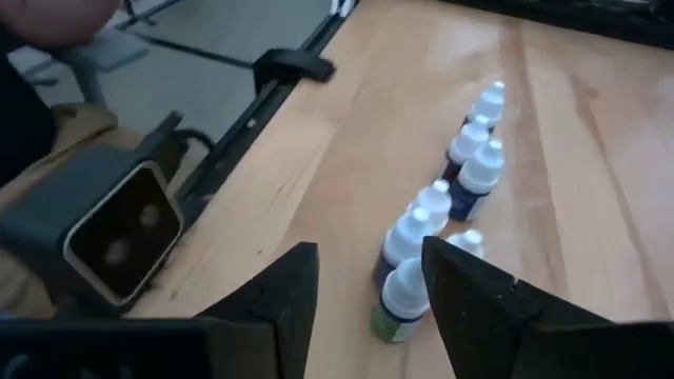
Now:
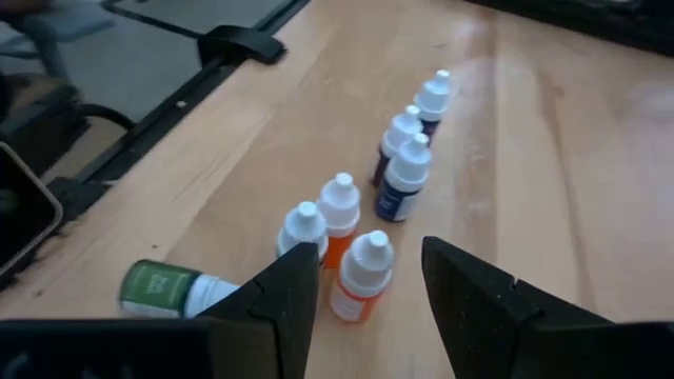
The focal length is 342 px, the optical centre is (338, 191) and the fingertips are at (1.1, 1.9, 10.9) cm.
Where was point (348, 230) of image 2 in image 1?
[440, 230]
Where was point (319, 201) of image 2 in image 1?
[420, 206]
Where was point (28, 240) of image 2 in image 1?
[164, 249]
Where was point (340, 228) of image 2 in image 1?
[438, 229]
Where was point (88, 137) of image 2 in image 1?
[188, 156]
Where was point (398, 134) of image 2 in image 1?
[468, 142]
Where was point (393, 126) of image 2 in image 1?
[463, 135]
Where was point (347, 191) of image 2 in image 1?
[441, 195]
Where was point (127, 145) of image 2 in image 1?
[213, 163]
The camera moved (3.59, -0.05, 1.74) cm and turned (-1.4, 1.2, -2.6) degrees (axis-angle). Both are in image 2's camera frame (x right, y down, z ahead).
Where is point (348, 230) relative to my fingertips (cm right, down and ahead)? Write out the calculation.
In image 1: (440, 230)
Lens distortion: small
With the camera's turn undone = (440, 230) rotated by (1.4, -1.2, 2.6) degrees = (430, 226)
Parallax in x = 430 - 348 = 82 px
Pixels from centre = 430 - 338 = 92 px
Depth = (focal length × move right - pixels from centre × move ahead) / parallax = (342 × 3.59 - 92 × 1.74) / 82 = (1227.78 - 160.08) / 82 = 1067.7 / 82 = 13.0 cm
Right of the camera = (x - centre x) × depth / focal length = (348 - 338) × 13.0 / 342 = 0.4 cm
Down from the camera = (y - centre y) × depth / focal length = (230 - 191) × 13.0 / 342 = 1.5 cm
Offset = (right, down, depth) - fingertips = (0.4, 1.5, 13.0) - (1.1, 1.9, 10.9) = (-0.7, -0.4, 2.1) cm
Between the fingers? no
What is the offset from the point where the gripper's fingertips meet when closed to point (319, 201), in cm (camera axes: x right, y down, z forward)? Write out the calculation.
In image 1: (420, 206)
Lens distortion: small
With the camera's turn undone = (420, 206) rotated by (1.4, -1.2, 2.6) degrees = (412, 201)
Parallax in x = 412 - 319 = 93 px
Pixels from centre = 412 - 338 = 74 px
Depth = (focal length × move right - pixels from centre × move ahead) / parallax = (342 × 3.59 - 74 × 1.74) / 93 = (1227.78 - 128.76) / 93 = 1099.02 / 93 = 11.8 cm
Right of the camera = (x - centre x) × depth / focal length = (319 - 338) × 11.8 / 342 = -0.7 cm
Down from the camera = (y - centre y) × depth / focal length = (201 - 191) × 11.8 / 342 = 0.3 cm
Offset = (right, down, depth) - fingertips = (-0.7, 0.3, 11.8) - (1.1, 1.9, 10.9) = (-1.8, -1.6, 0.9) cm
Between the fingers? maybe
